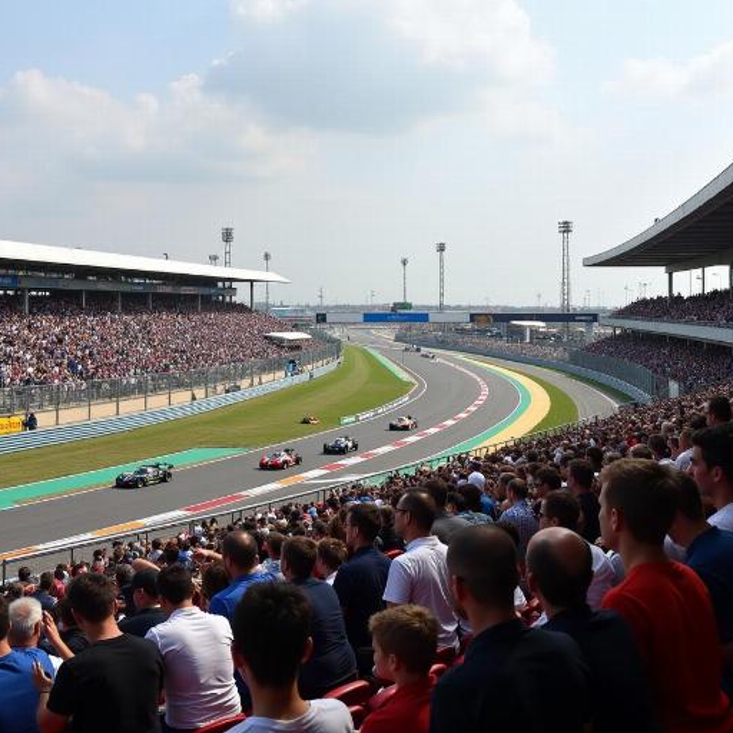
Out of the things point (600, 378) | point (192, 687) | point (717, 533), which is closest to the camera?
point (717, 533)

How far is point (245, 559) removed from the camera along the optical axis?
5.87m

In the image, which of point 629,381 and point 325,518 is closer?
point 325,518

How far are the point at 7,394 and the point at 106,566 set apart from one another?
87.6ft

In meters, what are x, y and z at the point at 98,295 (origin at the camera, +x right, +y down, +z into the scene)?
(-20.60, -5.44, 64.53)

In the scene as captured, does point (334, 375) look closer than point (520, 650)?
No

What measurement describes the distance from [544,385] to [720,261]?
56.8 ft

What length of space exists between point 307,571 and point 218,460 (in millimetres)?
33576

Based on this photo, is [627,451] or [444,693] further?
[627,451]

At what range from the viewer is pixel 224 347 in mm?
69607

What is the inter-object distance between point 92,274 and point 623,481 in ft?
213

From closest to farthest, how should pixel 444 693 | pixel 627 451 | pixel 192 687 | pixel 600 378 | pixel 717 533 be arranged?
pixel 444 693 < pixel 717 533 < pixel 192 687 < pixel 627 451 < pixel 600 378

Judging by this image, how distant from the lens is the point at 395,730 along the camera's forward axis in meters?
3.23

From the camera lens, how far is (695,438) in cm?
494

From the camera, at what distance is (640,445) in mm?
11546

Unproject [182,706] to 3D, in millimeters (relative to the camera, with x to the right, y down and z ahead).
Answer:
(-1028, 1900, 4743)

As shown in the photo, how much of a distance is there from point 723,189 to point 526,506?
3137cm

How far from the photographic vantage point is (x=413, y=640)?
132 inches

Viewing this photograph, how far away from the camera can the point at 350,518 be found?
620cm

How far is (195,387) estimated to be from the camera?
174ft

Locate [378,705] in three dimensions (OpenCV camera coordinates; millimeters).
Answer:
(56, 1564, 3923)

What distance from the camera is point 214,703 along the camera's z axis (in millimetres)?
4790

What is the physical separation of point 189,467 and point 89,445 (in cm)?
630
